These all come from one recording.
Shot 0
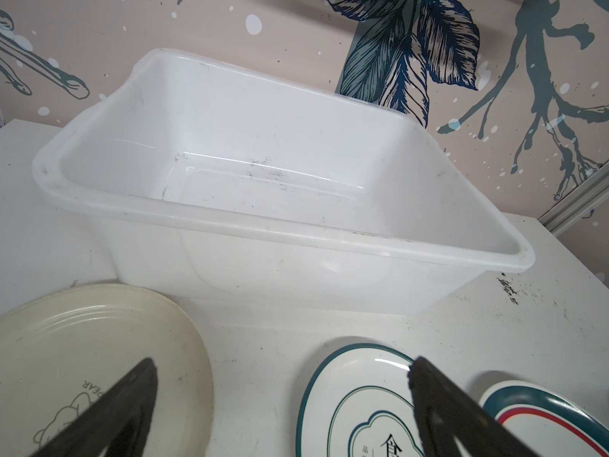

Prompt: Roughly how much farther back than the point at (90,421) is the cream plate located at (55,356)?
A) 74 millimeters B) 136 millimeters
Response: B)

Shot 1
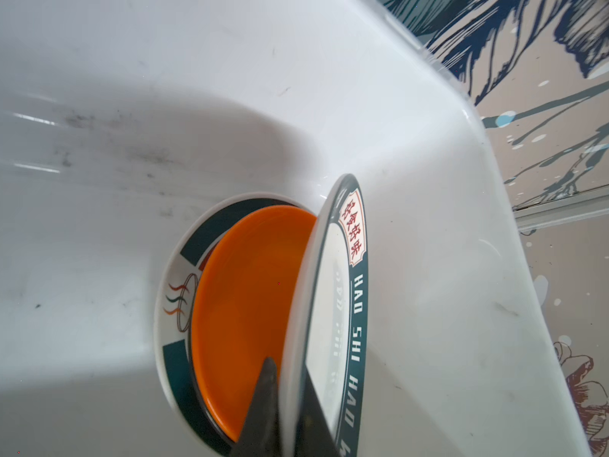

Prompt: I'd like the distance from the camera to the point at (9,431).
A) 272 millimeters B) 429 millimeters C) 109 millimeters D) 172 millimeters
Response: C)

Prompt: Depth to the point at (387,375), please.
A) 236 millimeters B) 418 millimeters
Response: A)

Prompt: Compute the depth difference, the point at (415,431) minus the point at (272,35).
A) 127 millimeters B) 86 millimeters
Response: B)

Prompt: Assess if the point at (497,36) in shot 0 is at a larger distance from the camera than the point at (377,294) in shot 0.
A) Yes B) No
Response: A)

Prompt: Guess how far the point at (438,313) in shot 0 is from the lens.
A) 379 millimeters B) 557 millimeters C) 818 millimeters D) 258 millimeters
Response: A)

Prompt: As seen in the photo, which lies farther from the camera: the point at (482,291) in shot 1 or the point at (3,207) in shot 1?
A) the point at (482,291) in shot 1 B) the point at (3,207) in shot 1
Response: A)

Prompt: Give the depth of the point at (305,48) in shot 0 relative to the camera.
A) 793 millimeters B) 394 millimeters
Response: B)

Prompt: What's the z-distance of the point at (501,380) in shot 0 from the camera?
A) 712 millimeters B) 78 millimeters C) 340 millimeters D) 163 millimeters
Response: C)

